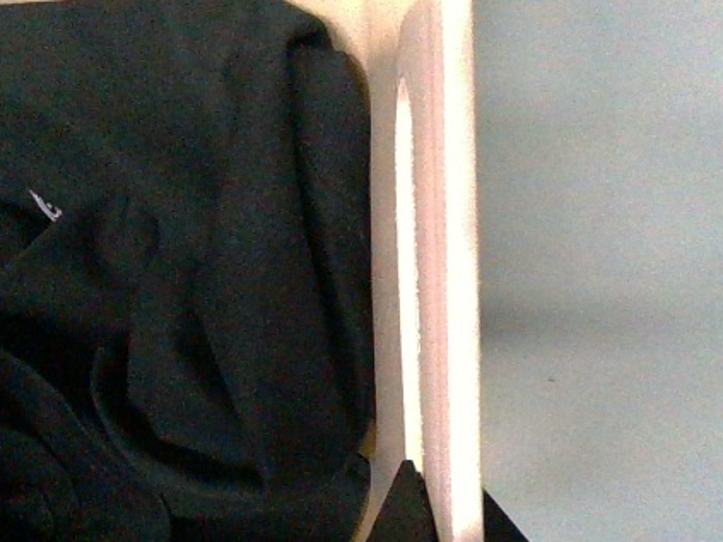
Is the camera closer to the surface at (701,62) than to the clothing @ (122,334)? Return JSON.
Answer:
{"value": false}
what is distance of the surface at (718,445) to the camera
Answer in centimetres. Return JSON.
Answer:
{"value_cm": 30.2}
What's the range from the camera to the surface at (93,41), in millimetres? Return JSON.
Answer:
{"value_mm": 224}
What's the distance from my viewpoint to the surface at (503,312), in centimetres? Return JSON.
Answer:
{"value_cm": 30.3}
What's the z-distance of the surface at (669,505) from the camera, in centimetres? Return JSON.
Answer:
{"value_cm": 30.0}
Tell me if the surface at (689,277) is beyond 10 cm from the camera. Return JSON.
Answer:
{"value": true}
